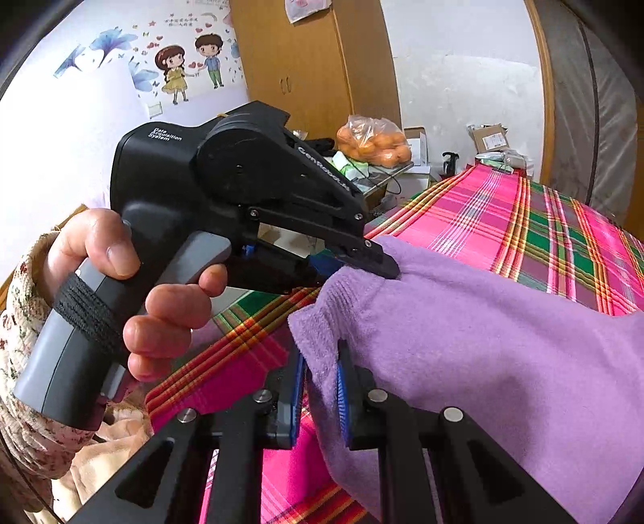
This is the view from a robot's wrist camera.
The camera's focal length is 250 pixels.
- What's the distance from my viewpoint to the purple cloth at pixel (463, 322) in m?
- roughly 0.138 m
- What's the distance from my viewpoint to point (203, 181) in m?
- roughly 0.090 m
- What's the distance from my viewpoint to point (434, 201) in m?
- roughly 0.321 m
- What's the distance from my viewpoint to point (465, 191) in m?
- roughly 0.341 m
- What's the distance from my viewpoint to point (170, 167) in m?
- roughly 0.077 m
